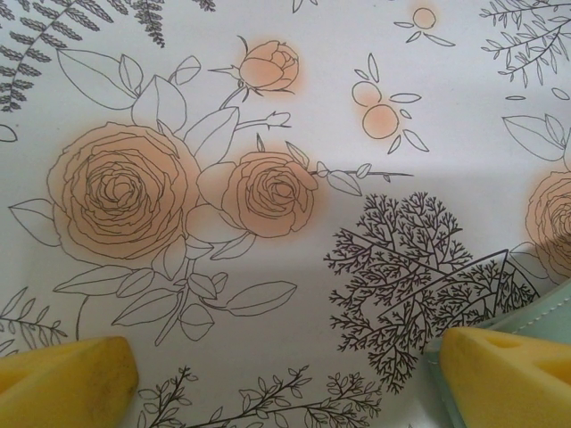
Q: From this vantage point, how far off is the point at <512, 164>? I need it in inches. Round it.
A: Maybe 5 inches.
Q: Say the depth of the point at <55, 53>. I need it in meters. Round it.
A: Roughly 0.10 meters from the viewpoint.
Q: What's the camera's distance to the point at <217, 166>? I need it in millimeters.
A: Roughly 102 millimeters from the viewpoint.
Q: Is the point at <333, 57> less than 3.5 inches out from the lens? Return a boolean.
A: false
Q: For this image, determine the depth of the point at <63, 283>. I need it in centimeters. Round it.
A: Around 9 centimeters.
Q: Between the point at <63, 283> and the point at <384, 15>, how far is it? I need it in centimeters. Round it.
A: 13 centimeters
